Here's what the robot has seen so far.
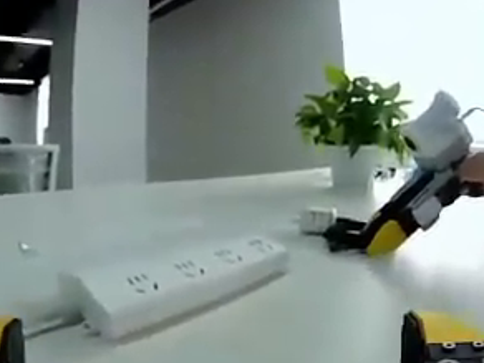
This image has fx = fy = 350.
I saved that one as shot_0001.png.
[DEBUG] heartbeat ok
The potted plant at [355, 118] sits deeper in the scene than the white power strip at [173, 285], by 0.71 m.
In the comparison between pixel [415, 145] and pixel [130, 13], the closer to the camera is pixel [415, 145].
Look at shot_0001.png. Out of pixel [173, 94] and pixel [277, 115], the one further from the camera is pixel [173, 94].
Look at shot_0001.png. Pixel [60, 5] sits 2.98 m from the camera.
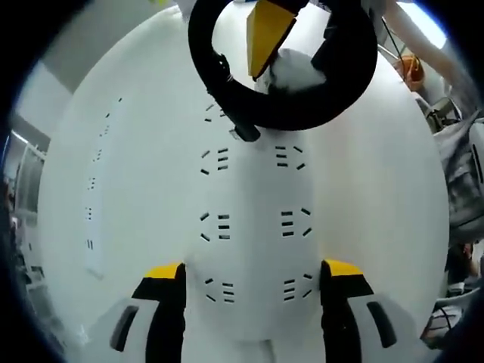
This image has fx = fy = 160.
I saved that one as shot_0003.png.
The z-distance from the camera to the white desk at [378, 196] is 0.13 m.
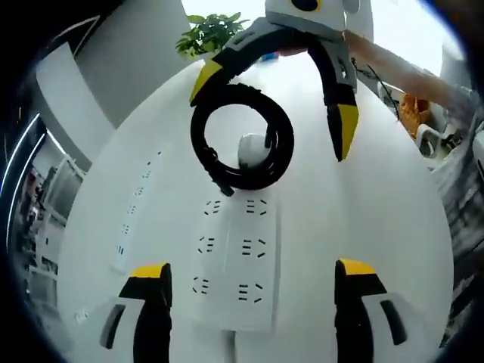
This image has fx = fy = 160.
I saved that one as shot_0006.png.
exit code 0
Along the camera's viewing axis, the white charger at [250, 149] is 0.16 m out.
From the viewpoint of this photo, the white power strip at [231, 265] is 0.16 m away.
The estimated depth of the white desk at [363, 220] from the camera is 0.17 m.
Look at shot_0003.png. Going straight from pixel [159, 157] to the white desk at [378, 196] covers 0.24 m.
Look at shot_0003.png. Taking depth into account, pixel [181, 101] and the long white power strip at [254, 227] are 0.17 m apart.
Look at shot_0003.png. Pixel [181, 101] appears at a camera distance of 0.16 m.
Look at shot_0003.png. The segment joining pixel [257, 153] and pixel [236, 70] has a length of 0.14 m.
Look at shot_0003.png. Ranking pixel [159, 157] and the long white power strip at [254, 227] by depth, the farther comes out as pixel [159, 157].
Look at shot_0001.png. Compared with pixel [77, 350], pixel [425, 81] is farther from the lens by 1.91 m.
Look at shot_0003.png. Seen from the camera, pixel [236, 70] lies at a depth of 0.17 m.
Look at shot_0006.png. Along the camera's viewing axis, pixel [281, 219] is 0.19 m out.
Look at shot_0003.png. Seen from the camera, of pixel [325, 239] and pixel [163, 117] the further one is pixel [163, 117].
